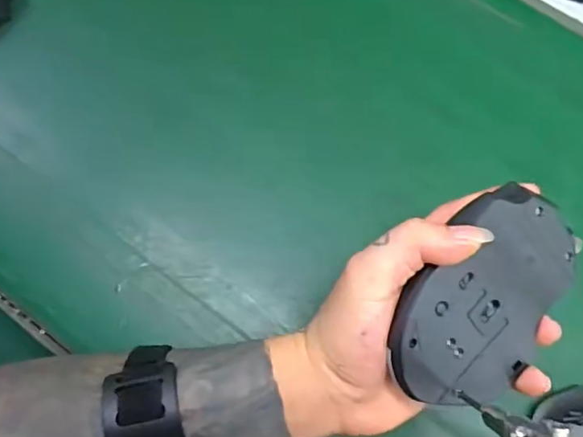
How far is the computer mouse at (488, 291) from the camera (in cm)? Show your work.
Opposite edges: (534, 193), (428, 404)
True size ~ 12.0 cm
Apparent size = sqrt((534 - 428)**2 + (404 - 193)**2) = 236 px
Focal length ~ 580 px
Distance from the camera = focal length * true size / apparent size = 580 * 12.0 / 236 = 29.5 cm
